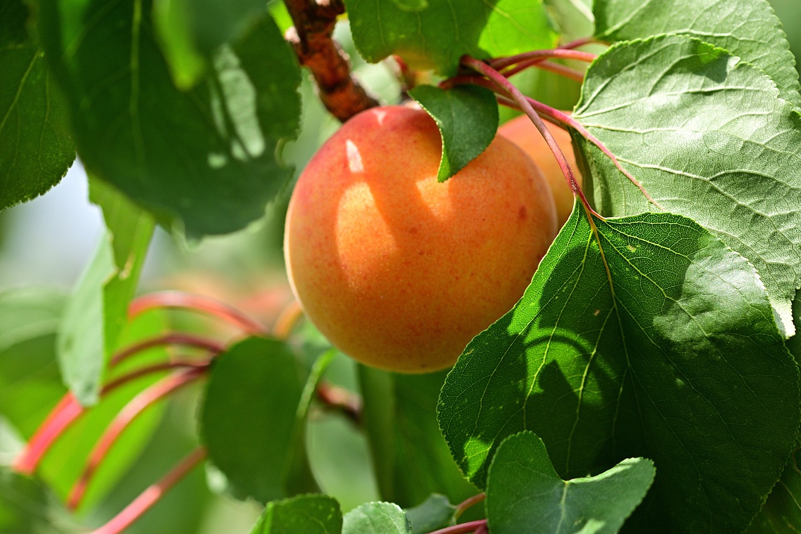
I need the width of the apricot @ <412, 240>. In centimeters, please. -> 4.9
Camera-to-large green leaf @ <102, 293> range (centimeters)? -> 25.1
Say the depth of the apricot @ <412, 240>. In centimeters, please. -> 19.4
